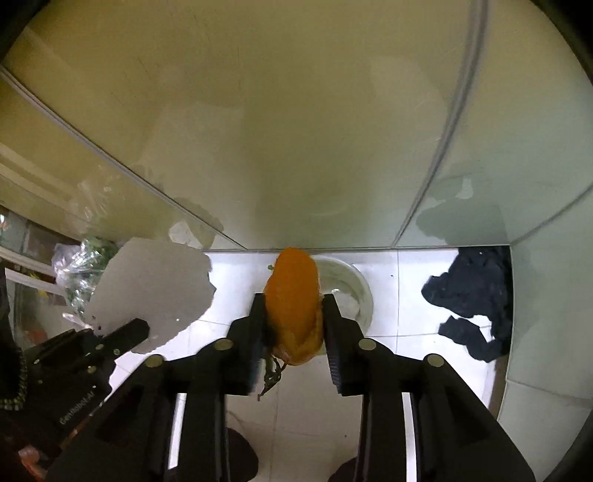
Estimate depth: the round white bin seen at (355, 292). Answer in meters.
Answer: Maybe 0.441 m.
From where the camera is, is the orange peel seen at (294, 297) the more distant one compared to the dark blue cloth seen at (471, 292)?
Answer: No
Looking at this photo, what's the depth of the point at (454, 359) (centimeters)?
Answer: About 39.2 cm from the camera.
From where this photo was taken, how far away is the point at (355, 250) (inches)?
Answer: 20.1 in, roughly.
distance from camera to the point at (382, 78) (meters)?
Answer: The point at (382, 78) sits about 0.102 m away.
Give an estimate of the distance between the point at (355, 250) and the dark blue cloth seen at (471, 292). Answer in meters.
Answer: Around 0.315 m.
